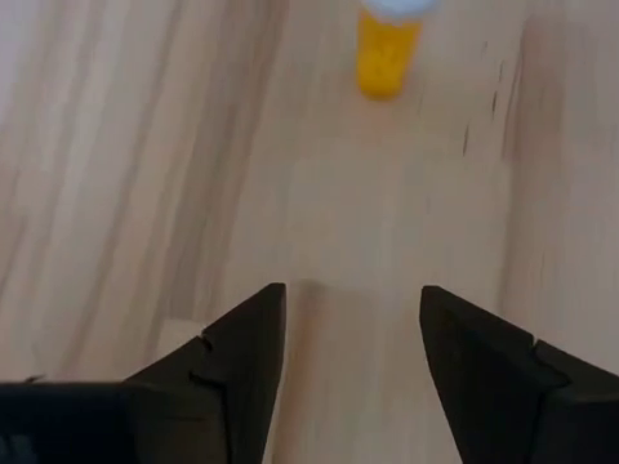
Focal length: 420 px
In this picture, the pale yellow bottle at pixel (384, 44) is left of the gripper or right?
right
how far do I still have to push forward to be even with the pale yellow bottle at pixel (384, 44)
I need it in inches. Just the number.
2.7
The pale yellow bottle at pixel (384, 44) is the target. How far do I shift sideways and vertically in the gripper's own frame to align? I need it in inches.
right by 0.5, up by 2.7
